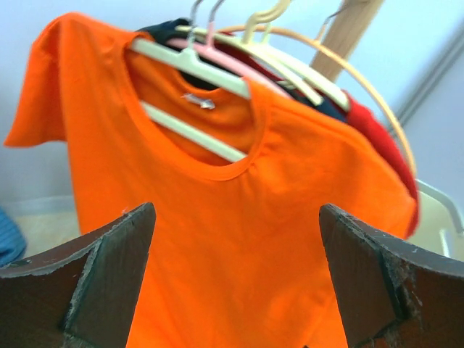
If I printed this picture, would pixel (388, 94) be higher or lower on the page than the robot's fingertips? Pixel (388, 94) is higher in the picture.
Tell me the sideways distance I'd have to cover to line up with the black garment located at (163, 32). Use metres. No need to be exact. It comes to 0.07 m to the left.
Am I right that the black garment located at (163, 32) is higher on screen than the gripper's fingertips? Yes.
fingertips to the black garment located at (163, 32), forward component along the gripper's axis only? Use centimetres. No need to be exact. Looks like 18 cm.
